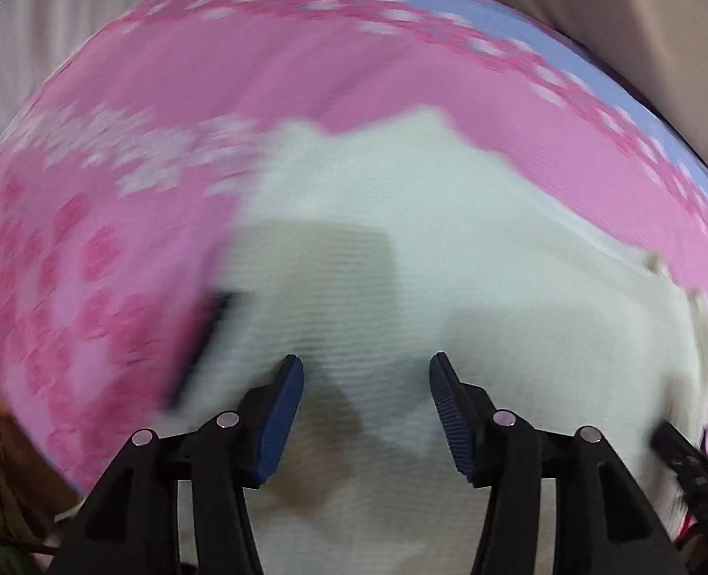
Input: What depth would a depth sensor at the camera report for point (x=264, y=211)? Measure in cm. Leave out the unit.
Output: 16.1
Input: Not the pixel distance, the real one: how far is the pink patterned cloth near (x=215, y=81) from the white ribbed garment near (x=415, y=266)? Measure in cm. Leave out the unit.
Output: 22.4
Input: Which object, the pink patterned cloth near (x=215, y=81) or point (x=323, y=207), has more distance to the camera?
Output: pink patterned cloth near (x=215, y=81)
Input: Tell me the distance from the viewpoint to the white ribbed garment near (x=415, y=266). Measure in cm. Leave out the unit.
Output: 15.5
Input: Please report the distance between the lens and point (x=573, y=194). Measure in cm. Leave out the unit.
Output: 19.6
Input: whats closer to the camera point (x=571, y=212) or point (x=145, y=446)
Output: point (x=145, y=446)
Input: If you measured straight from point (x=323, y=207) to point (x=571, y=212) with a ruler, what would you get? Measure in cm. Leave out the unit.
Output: 18.4
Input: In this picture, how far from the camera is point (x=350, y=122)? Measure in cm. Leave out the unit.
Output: 18.6
